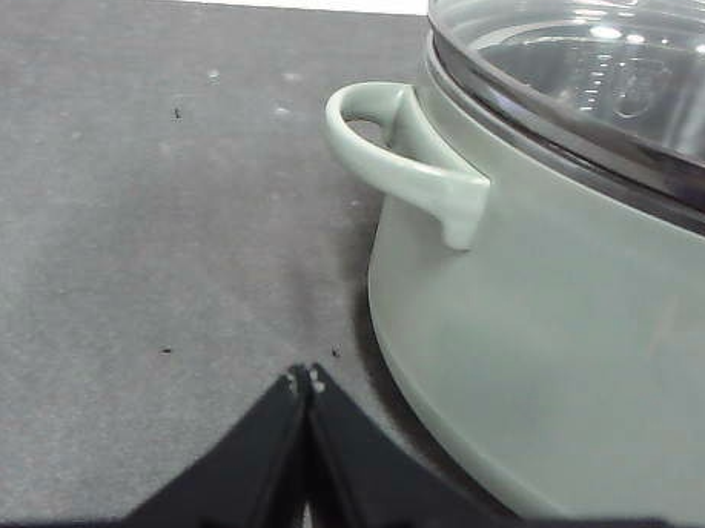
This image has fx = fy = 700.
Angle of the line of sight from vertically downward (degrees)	54
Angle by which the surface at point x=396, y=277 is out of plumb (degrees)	3
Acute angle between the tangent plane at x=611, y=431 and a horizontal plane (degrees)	86
